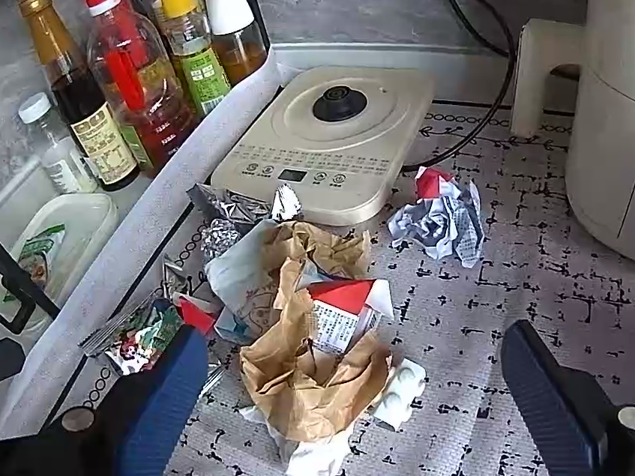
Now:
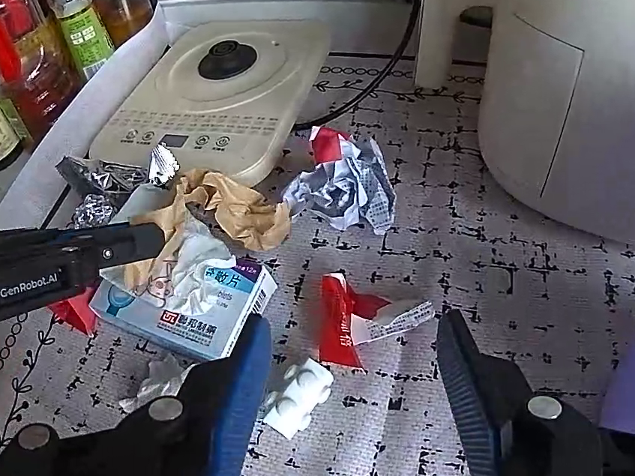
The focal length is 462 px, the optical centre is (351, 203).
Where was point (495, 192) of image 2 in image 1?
[579, 233]
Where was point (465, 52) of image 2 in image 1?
[555, 103]
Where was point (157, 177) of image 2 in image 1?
[280, 213]
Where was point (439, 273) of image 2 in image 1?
[527, 303]
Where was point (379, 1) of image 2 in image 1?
[478, 55]
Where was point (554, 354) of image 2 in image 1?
[622, 377]
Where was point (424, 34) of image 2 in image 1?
[520, 88]
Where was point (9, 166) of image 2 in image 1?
[126, 187]
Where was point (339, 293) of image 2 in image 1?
moved
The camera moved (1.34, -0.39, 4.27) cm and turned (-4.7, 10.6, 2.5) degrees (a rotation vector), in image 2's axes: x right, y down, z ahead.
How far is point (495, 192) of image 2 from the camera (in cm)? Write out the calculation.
In image 1: (579, 233)
Lens distortion: too large to triangulate
Depth ≈ 31.9 cm
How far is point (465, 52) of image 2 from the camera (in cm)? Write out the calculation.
In image 1: (555, 103)
Lens distortion: too large to triangulate
Depth ≈ 42.6 cm
